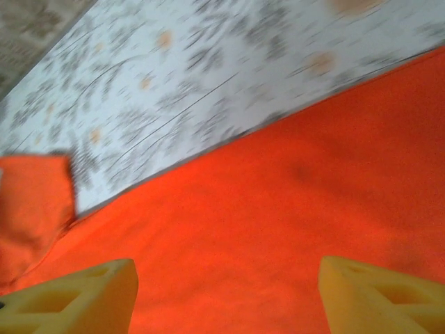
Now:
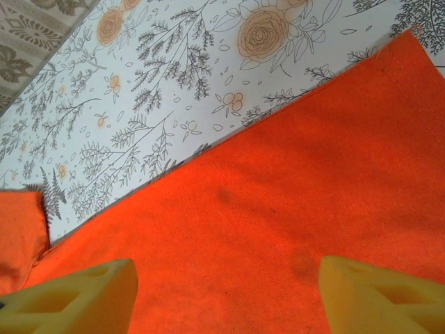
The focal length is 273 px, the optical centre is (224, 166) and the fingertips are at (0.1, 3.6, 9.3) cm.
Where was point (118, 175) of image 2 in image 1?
[163, 142]
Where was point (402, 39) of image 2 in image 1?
out of view
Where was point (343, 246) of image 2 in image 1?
out of view
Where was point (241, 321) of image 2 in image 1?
[314, 316]
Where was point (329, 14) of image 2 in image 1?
out of view
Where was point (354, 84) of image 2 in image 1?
out of view
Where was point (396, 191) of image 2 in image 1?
out of view
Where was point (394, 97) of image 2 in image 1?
out of view
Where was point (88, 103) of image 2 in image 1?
[130, 62]
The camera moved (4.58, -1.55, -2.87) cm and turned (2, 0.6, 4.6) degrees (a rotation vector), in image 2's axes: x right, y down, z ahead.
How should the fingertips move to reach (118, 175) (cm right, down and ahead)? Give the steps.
Match in image 1: (163, 142)
Lens distortion: small
Corrected for the turn = (163, 142) rotated by (-2, -0.6, -4.6) degrees = (159, 157)
Shift in x = 159 - 118 = 41 px
Pixels from centre = 159 - 224 = -65 px
Depth = (focal length × move right - pixels from centre × move ahead) / shift = (273 × 4.58 - (-65) × (-2.87)) / 41 = (1250.34 - 186.55) / 41 = 1063.79 / 41 = 25.9 cm
Right of the camera = (x - centre x) × depth / focal length = (118 - 224) × 25.9 / 273 = -10.1 cm
Down from the camera = (y - centre y) × depth / focal length = (175 - 166) × 25.9 / 273 = 0.9 cm
From the fingertips = (right, down, depth) - fingertips = (-10.1, 0.9, 25.9) - (0.1, 3.6, 9.3) = (-10.2, -2.7, 16.6) cm
Between the fingers? no
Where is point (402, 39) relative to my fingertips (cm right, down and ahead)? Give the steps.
Match in image 1: out of view, so can't triangulate
Depth by eye ≈ 15.1 cm
Right of the camera ≈ 10.0 cm
Down from the camera ≈ -7.2 cm
From the fingertips = (right, down, depth) - fingertips = (10.0, -7.2, 15.1) - (0.1, 3.6, 9.3) = (9.9, -10.8, 5.8) cm
Between the fingers? no
